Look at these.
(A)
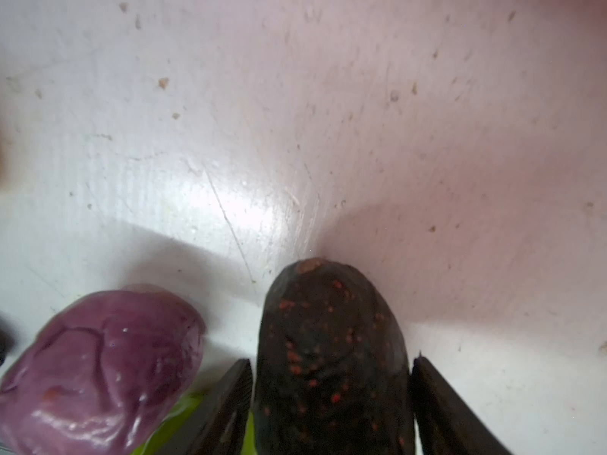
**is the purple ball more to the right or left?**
left

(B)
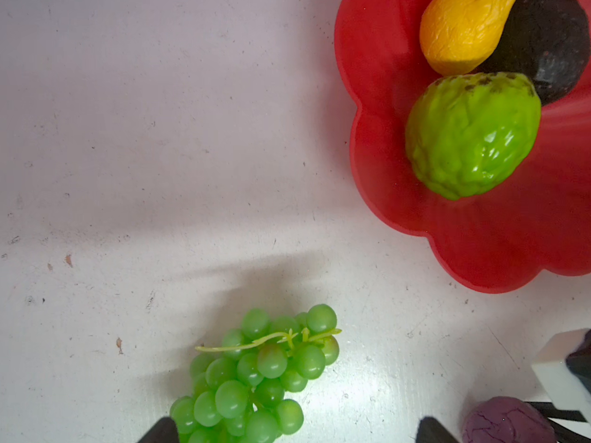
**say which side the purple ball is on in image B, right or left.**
right

